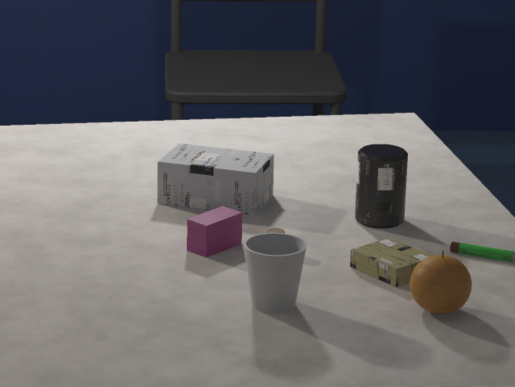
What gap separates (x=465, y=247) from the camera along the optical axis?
2072 mm

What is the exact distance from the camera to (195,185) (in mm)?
2222

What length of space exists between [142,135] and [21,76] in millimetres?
2170

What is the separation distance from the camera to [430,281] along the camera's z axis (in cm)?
185.1

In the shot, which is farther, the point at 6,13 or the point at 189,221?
the point at 6,13

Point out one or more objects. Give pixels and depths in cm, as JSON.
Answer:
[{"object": "box", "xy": [215, 178], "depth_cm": 220.9}, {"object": "can", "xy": [381, 185], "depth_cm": 214.4}]

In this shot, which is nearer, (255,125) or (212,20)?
(255,125)

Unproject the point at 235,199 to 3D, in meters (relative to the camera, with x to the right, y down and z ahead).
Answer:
(-0.033, 0.009, 2.211)

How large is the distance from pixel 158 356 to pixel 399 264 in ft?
1.281

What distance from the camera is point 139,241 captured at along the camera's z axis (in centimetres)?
210.2

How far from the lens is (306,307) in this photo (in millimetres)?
1897

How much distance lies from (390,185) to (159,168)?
354 mm

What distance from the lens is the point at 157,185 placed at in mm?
2328

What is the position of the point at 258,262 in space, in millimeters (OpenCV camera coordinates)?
(2, 86, 1848)

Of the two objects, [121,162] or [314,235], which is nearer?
[314,235]

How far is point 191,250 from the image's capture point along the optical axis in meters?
2.066

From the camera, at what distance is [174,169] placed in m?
2.224

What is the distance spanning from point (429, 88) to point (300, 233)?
8.825ft
